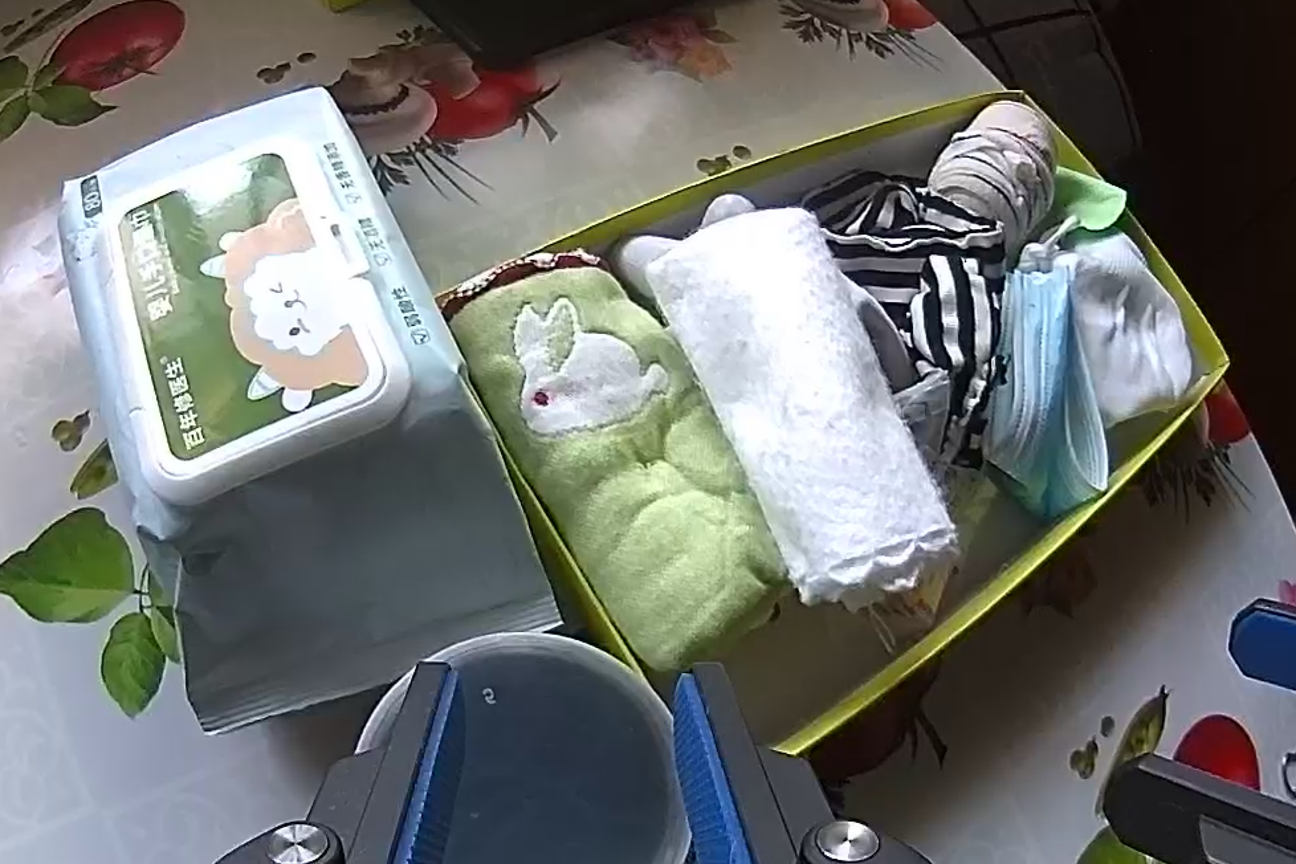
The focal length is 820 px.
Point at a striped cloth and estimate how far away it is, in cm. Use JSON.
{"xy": [901, 240], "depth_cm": 24.5}
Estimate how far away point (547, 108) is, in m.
0.295
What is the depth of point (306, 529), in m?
0.177
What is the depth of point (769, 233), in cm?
20.0
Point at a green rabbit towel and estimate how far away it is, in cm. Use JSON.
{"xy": [585, 384], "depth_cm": 20.3}
